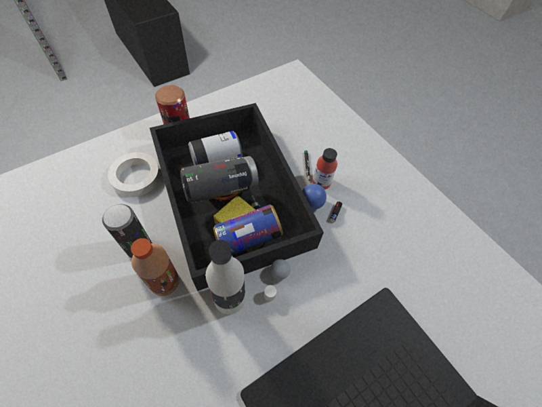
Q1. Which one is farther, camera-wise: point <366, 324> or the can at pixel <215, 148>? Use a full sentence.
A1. Measured from the camera, the farther of point <366, 324> and the can at pixel <215, 148> is the can at pixel <215, 148>.

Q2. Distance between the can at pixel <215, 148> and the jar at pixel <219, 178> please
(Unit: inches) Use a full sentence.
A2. The 3D distance between the can at pixel <215, 148> and the jar at pixel <219, 178> comes to 4.6 inches.

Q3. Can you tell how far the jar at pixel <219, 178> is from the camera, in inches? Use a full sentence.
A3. The z-distance from the camera to the jar at pixel <219, 178> is 25.9 inches.

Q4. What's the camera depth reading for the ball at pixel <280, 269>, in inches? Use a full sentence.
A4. The photo places the ball at pixel <280, 269> at a depth of 25.2 inches.

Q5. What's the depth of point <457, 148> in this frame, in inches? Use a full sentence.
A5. From where the picture was taken, point <457, 148> is about 79.7 inches away.

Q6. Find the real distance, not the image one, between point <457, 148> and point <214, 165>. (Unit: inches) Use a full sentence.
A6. Taking depth into account, point <457, 148> and point <214, 165> are 73.1 inches apart.

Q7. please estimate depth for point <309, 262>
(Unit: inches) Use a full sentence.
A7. The photo places point <309, 262> at a depth of 27.2 inches.

